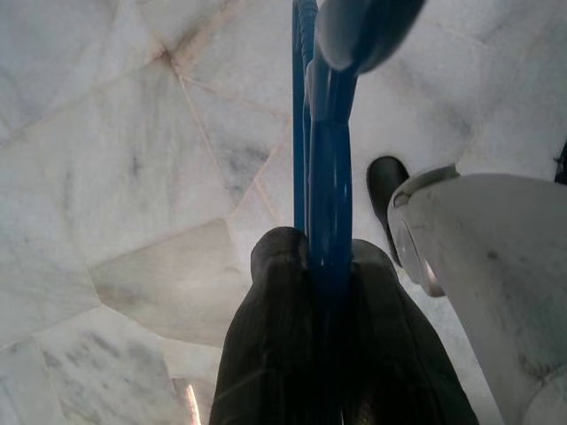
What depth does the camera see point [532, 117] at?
56.1 centimeters
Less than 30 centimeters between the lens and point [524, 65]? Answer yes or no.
no
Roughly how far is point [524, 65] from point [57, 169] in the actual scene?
89.2 centimeters
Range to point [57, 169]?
75.6 centimeters
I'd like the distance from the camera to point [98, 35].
68.6 centimeters
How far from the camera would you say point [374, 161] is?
61.0 centimeters
